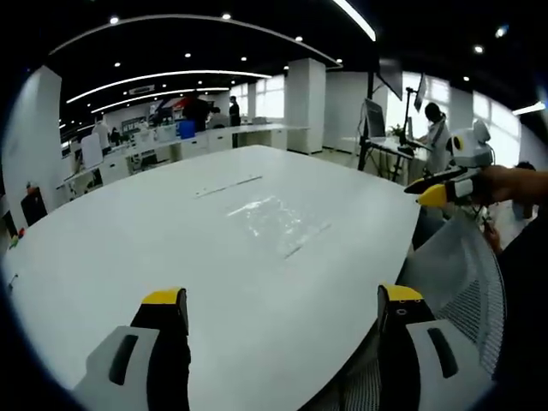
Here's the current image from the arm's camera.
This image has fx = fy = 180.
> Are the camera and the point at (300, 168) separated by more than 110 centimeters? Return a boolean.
False
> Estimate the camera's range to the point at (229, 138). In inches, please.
Approximately 97.5 inches.
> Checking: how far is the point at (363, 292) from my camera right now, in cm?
I'd estimate 25.6 centimeters.
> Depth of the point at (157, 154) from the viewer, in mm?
3305 millimeters.
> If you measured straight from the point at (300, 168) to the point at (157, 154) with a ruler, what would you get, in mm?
Roughly 3899 millimeters.
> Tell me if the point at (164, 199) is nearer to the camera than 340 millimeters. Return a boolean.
False
